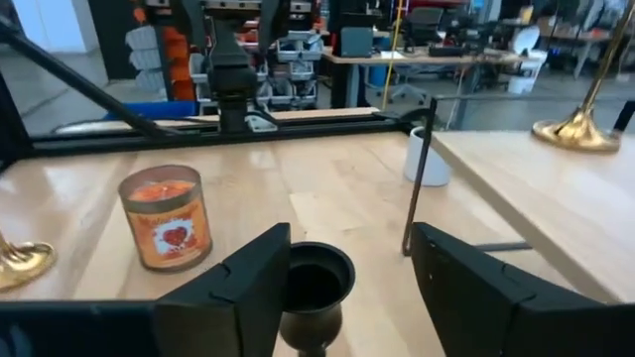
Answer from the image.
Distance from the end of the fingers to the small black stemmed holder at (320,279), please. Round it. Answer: 3 cm.
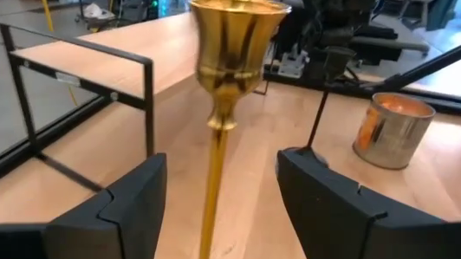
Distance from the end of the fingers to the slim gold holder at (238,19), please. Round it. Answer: 5 cm.
